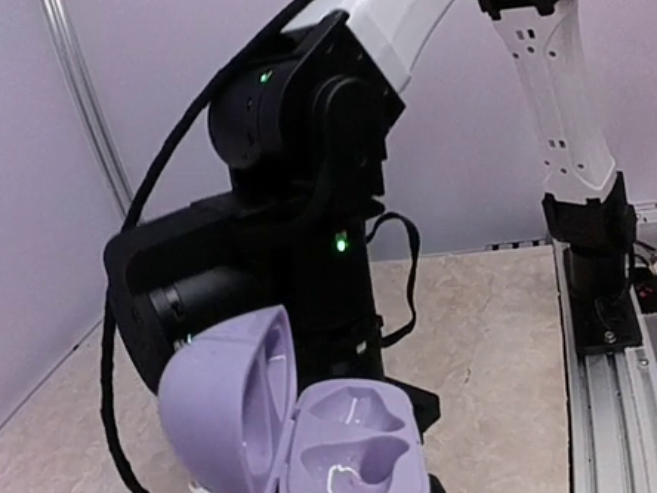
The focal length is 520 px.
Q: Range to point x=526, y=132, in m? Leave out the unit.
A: 0.671
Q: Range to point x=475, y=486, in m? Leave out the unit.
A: 0.378
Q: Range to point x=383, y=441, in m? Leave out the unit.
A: 0.077
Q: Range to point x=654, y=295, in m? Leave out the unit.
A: 0.499
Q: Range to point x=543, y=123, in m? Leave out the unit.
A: 0.418
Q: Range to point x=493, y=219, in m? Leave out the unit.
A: 0.748
